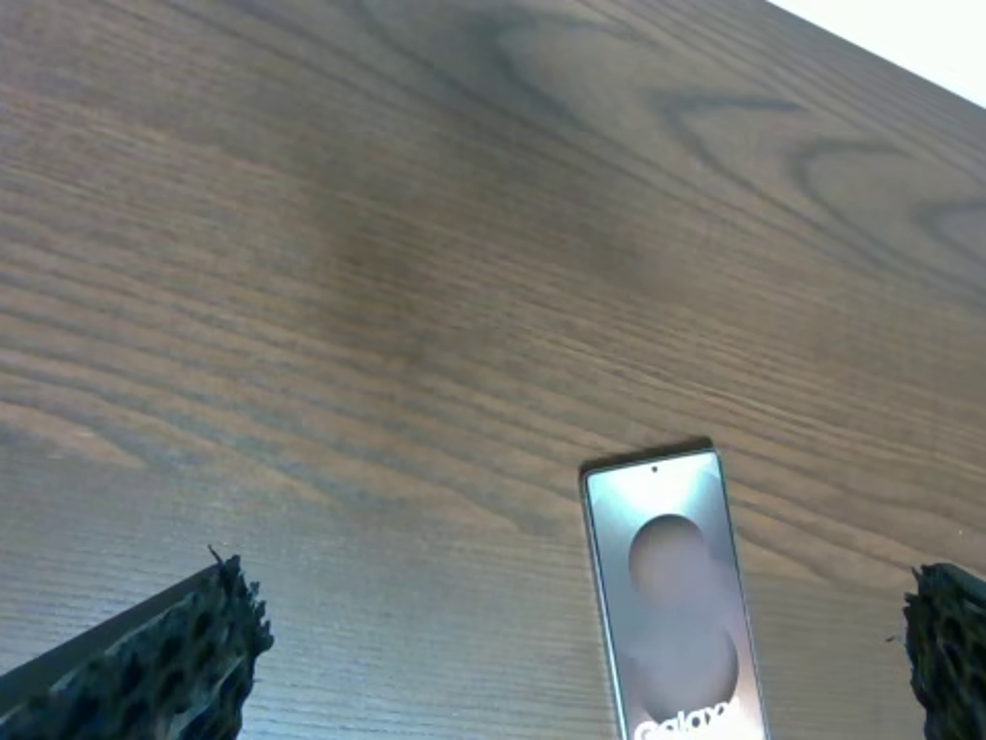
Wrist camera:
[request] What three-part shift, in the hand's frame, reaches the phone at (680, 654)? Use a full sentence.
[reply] The gripper-frame move from the fingertips to the phone is 5.6 cm right, 20.4 cm down and 16.8 cm forward.
